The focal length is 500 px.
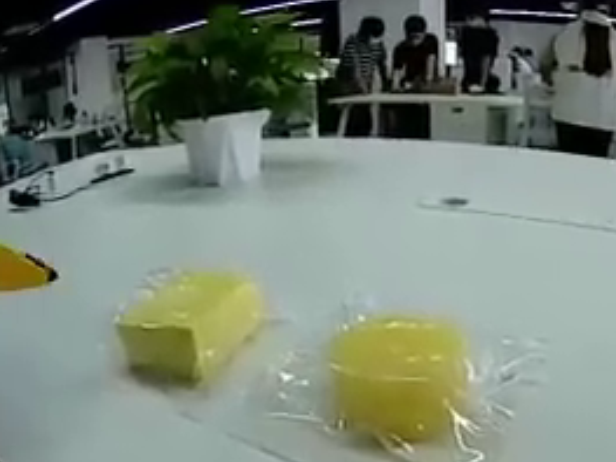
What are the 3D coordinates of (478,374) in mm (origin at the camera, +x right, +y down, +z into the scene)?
(107, 89, 288)

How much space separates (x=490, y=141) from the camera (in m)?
3.171

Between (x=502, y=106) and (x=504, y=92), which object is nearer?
(x=502, y=106)

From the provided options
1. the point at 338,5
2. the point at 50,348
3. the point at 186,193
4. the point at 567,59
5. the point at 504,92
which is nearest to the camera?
the point at 50,348

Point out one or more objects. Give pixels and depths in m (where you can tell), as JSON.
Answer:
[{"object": "cable", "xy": [26, 198]}, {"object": "potted plant", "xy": [221, 83], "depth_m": 0.823}, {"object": "rectangular block", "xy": [190, 322], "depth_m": 0.309}, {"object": "round block", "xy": [401, 374], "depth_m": 0.239}]

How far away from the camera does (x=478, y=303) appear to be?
0.379m

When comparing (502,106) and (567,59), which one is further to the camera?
(502,106)

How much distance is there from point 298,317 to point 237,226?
287 mm

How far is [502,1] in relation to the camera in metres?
5.733

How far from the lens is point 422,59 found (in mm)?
4012

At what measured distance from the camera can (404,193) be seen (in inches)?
28.88

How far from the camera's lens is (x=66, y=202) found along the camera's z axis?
1022 mm

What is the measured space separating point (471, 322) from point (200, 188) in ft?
2.199

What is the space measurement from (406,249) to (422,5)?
5606mm

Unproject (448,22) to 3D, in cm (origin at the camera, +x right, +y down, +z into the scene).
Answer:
(173.0, -287.9, 606.9)

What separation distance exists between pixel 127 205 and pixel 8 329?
466 millimetres

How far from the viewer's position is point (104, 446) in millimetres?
261

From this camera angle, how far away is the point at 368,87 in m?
3.951
